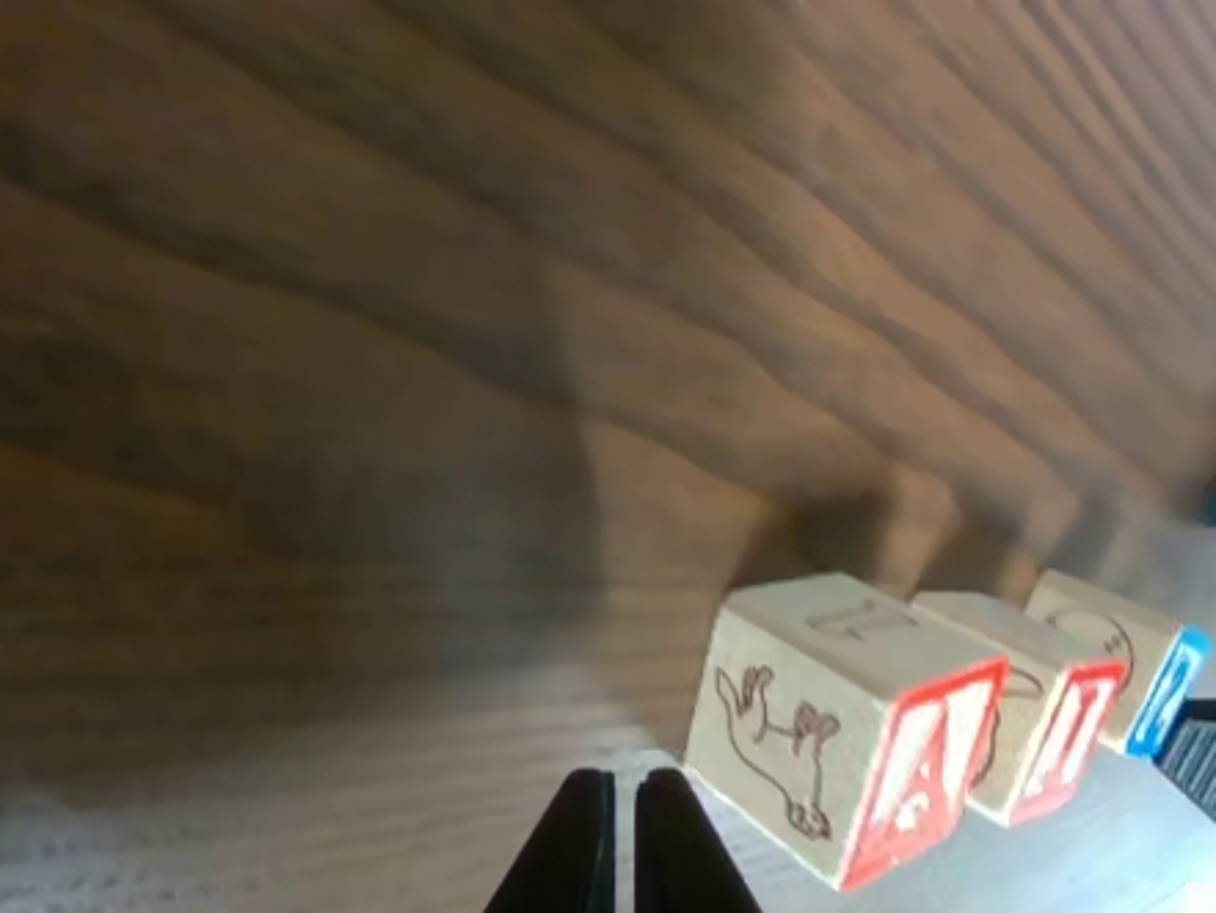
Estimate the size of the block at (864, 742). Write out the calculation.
Actual size: about 4.1 cm
Endpoints: (706, 667), (965, 790)
Size in the image = sqrt((965 - 706)^2 + (790 - 667)^2) = 287 px
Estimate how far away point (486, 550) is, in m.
0.099
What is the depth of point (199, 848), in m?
0.088
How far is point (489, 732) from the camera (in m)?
0.108
